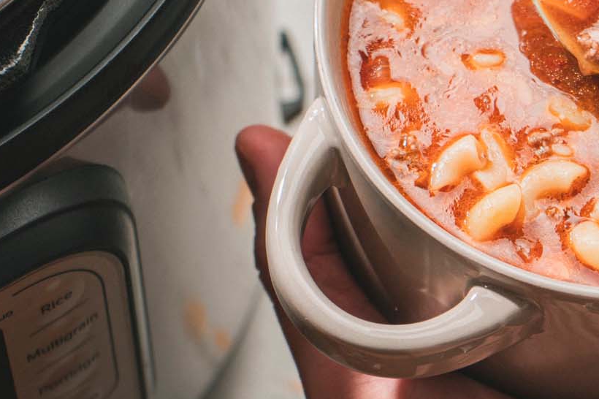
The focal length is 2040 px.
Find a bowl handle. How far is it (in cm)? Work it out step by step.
Location: (351, 331)
Edges: (272, 194), (465, 366)
Size in the image = sqrt((465 - 272)^2 + (366 - 194)^2) = 259 px
Physical size ≈ 5.0 cm
Distance = focal length * physical size / size in the image = 2040 * 5.0 / 259 = 39.4 cm
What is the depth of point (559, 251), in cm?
39.9
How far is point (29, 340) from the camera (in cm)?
43.7
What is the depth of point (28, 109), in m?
0.398
